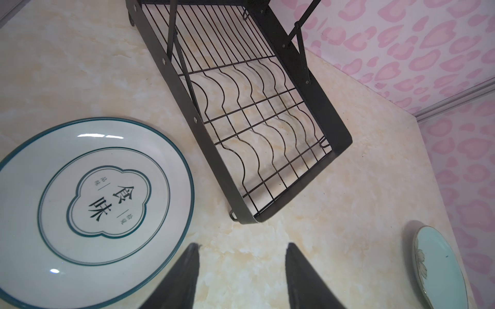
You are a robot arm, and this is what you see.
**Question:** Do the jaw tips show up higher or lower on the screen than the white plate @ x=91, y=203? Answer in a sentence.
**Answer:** The jaw tips are lower in the picture.

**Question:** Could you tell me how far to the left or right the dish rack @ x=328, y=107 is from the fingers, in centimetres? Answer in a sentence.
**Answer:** For the fingers to line up with the dish rack @ x=328, y=107, the hand should shift 19.2cm right.

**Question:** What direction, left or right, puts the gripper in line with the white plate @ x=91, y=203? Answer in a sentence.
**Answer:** To bring the tool in line with the white plate @ x=91, y=203, nudge it left.

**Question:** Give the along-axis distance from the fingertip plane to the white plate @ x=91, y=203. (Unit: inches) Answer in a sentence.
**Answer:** The approach depth from the fingertips to the white plate @ x=91, y=203 is about 4.0in.

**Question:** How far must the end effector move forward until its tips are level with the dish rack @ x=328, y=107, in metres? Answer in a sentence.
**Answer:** Projected onto the approach axis, the distance from the fingertips to the dish rack @ x=328, y=107 comes to 0.311m.

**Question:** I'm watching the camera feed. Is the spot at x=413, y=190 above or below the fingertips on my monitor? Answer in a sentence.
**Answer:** In the picture, the spot at x=413, y=190 is above the fingertips.

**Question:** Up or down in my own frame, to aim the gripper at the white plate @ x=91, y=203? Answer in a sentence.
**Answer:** For pointing at the white plate @ x=91, y=203, the required vertical shift in the gripper's own frame is down.

